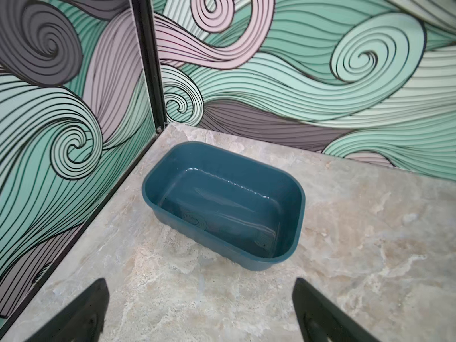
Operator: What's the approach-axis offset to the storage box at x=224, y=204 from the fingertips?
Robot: around 23.5 centimetres
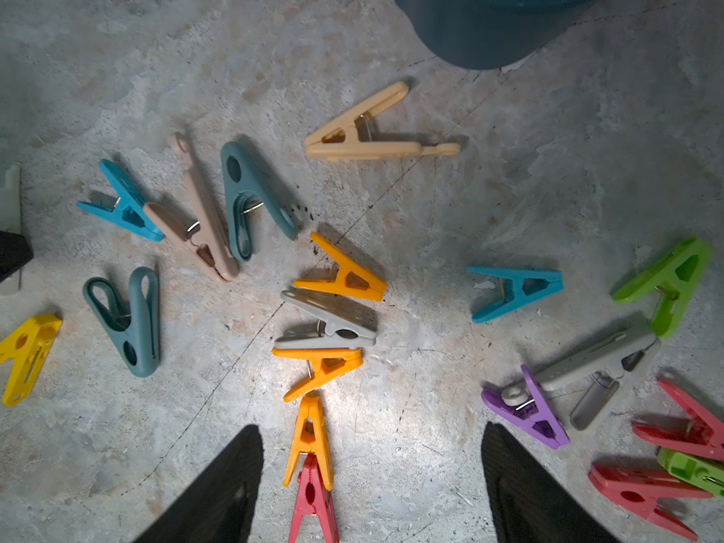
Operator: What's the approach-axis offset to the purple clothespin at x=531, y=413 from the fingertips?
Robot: around 5.0 centimetres
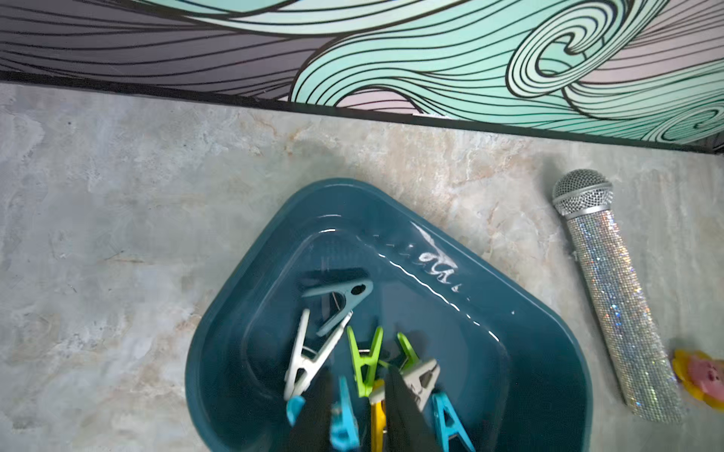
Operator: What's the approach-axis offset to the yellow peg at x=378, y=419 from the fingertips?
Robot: around 5.0 centimetres
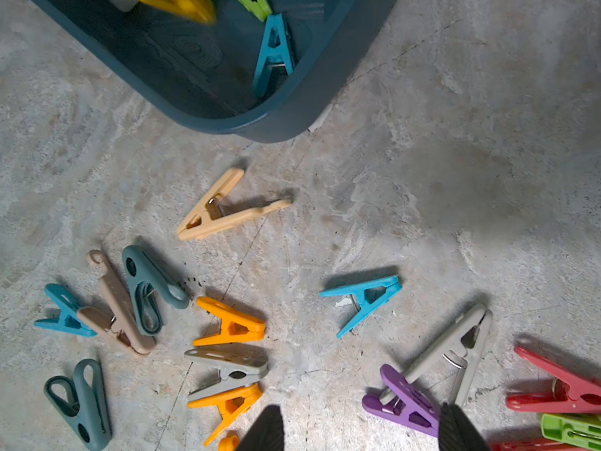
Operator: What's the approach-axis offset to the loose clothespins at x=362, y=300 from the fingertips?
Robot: around 9.7 centimetres
